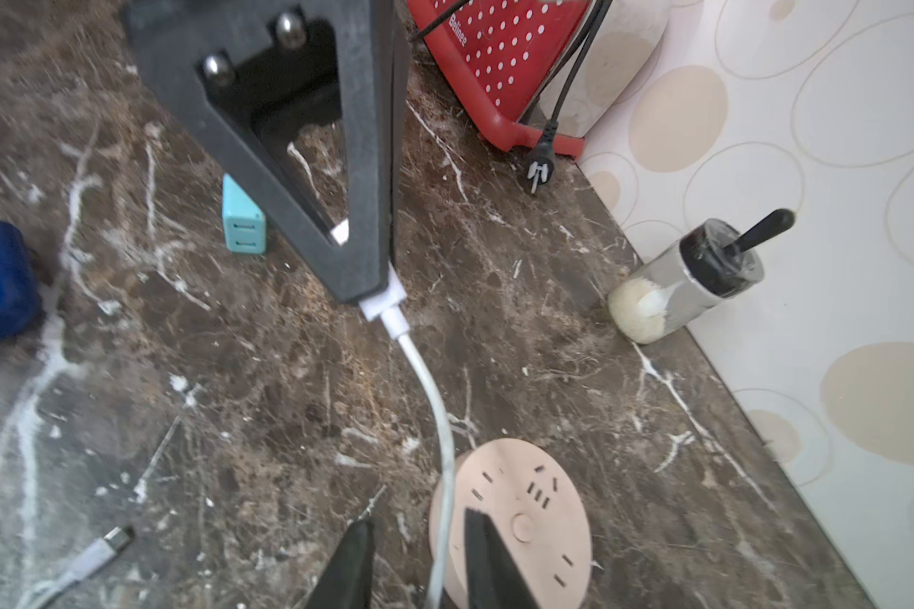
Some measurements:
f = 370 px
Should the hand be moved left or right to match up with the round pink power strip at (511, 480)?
The round pink power strip at (511, 480)? right.
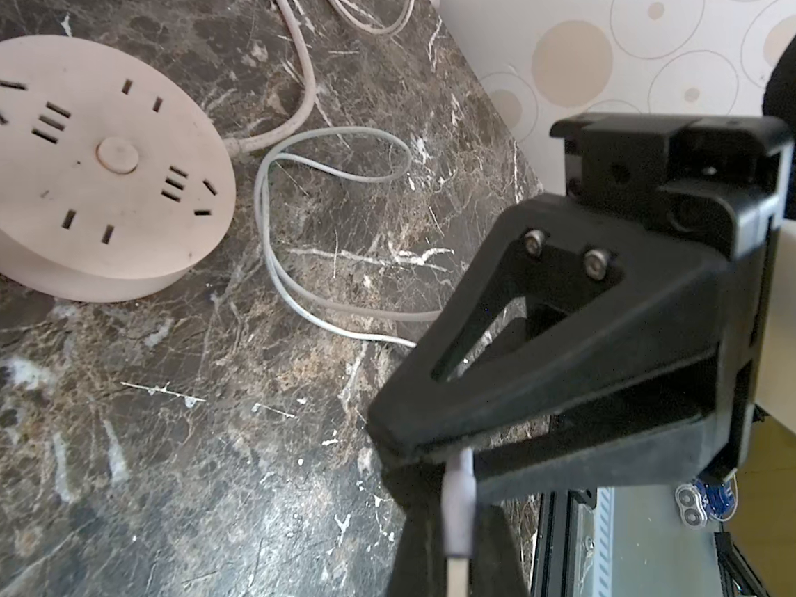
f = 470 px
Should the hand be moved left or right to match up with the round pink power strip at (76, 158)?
The round pink power strip at (76, 158)? left.
